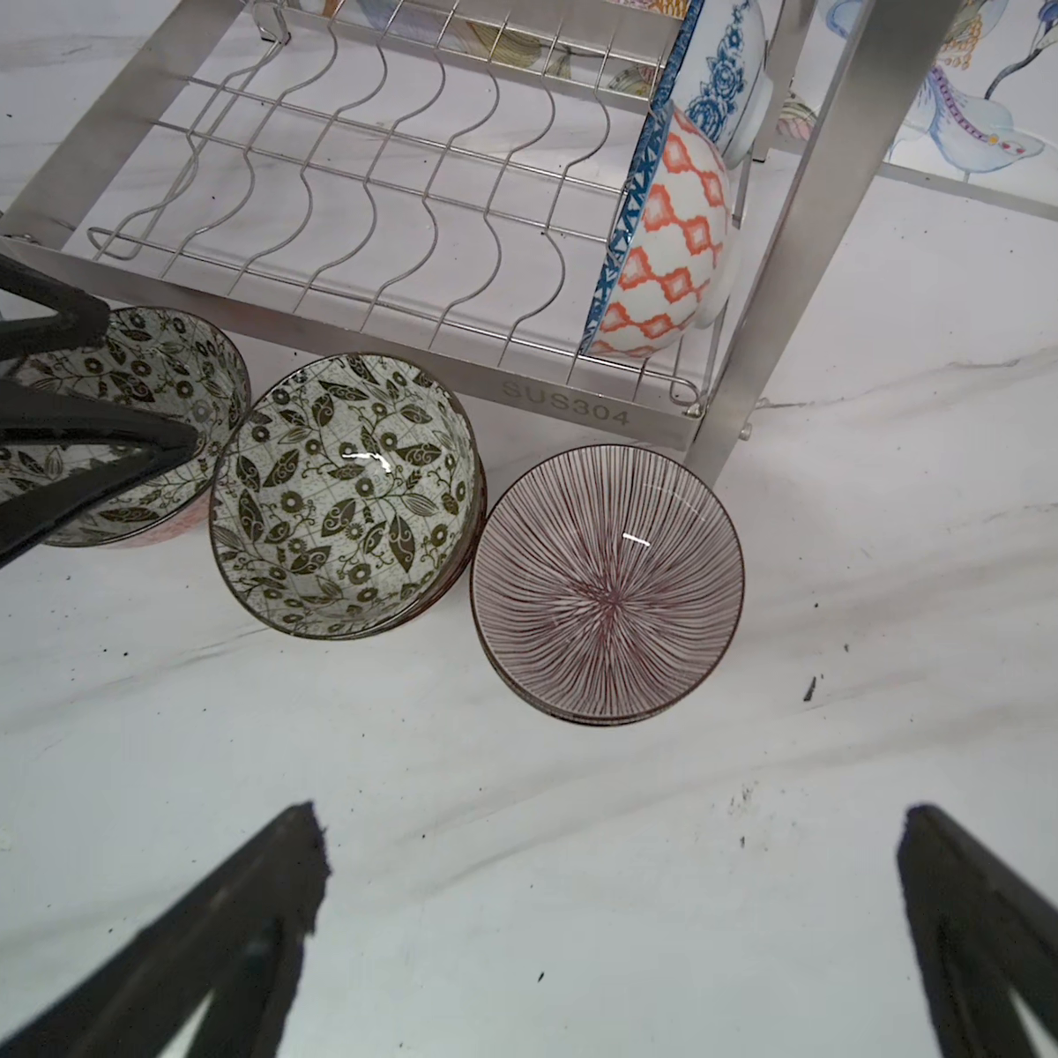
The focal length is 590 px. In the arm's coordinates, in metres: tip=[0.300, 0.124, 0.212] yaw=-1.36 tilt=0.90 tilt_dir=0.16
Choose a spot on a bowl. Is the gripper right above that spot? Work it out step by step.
Bowl: at (607, 570)
Where the gripper would land: (574, 805)
Offset right in the picture ≈ 0.014 m
Offset up in the picture ≈ 0.097 m
Picture right, in the arm's axes = (cos(yaw), sin(yaw)) = (cos(-1.36), sin(-1.36)) = (0.209, -0.978)
Picture up, in the arm's axes = (-sin(yaw), cos(yaw)) = (0.978, 0.209)
Move = offset right × picture right + offset up × picture up = 0.014 × (0.209, -0.978) + 0.097 × (0.978, 0.209) = (0.098, 0.007) m
New position = tip + move = (0.300, 0.124) + (0.098, 0.007) = (0.398, 0.131) m
Length of the move = √(0.098² + 0.007²) = 0.098 m
Lined up (within 0.02 m)? 0.098 ≥ 0.02, so no
